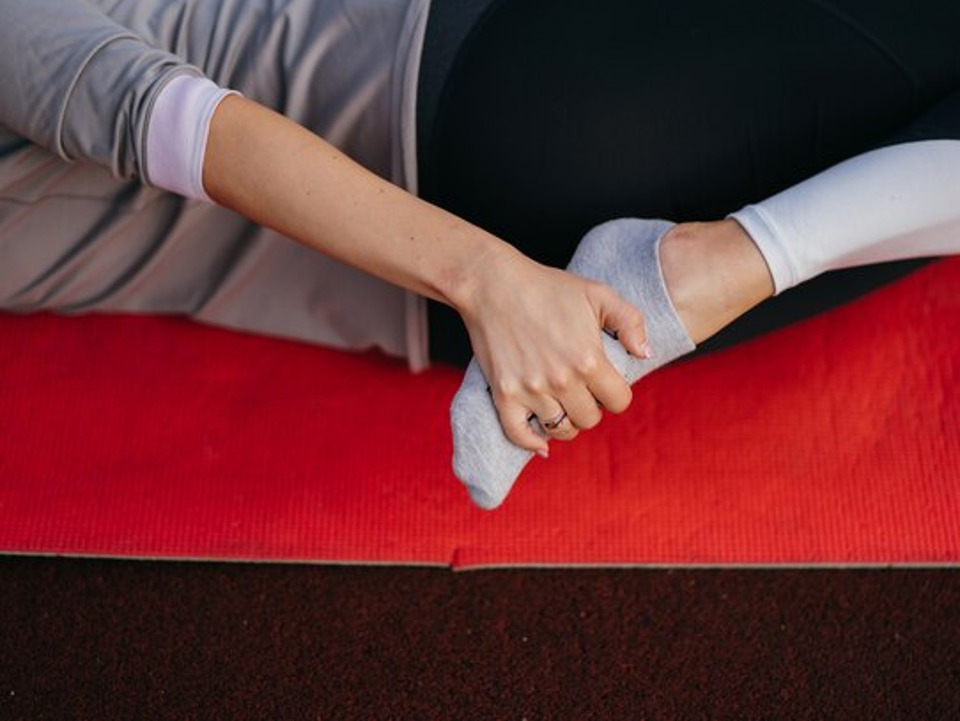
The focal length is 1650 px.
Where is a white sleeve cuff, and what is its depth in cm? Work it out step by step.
Pixel: (181, 135)
Edge pixels: (172, 192), (192, 77)
Size in the image = √((192 − 172)² + (192 − 77)²) = 117 px
Physical size ≈ 7.4 cm
Distance from the camera = focal length × physical size ÷ size in the image = 1650 × 7.4 ÷ 117 = 104.4 cm
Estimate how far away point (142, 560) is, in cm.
125.1
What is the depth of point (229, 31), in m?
1.144
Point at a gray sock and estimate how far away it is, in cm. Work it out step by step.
Pixel: (592, 261)
Edge pixels: (461, 477), (670, 222)
Size in the image = √((670 − 461)² + (477 − 222)²) = 330 px
Physical size ≈ 21.7 cm
Distance from the camera = focal length × physical size ÷ size in the image = 1650 × 21.7 ÷ 330 = 108.5 cm
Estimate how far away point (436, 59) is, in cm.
111.0
